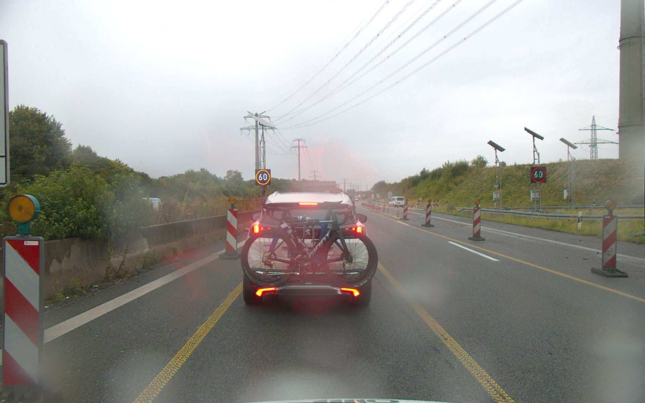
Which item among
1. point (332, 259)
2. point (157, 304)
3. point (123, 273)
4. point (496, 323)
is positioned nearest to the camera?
point (496, 323)

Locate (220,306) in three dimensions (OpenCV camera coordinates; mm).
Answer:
(-1493, 1434, 7549)

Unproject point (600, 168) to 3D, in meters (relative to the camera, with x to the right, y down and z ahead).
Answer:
(33.59, -3.45, 66.87)

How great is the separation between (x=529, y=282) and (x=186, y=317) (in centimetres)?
616

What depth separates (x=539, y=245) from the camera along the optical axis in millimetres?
17988

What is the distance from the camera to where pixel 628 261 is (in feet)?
44.3

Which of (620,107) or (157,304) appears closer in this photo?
(157,304)

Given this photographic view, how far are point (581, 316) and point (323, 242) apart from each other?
356 centimetres

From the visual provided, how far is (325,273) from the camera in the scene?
6.87 meters

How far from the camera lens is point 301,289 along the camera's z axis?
250 inches

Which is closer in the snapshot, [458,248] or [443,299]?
[443,299]

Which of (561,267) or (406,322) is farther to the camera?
(561,267)

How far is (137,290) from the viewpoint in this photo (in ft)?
28.6

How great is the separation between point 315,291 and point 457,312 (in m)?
2.12

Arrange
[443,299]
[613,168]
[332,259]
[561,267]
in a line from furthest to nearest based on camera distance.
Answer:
[613,168], [561,267], [443,299], [332,259]

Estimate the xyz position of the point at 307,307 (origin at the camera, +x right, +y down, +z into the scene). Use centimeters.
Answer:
(-24, 122, 635)

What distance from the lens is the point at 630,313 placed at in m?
7.31

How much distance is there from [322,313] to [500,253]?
33.3 ft

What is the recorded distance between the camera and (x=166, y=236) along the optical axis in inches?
526

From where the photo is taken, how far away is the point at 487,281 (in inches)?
395

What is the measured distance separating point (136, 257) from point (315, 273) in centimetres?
580

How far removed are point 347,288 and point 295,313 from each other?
2.22ft

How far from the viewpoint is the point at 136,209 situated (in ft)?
36.2
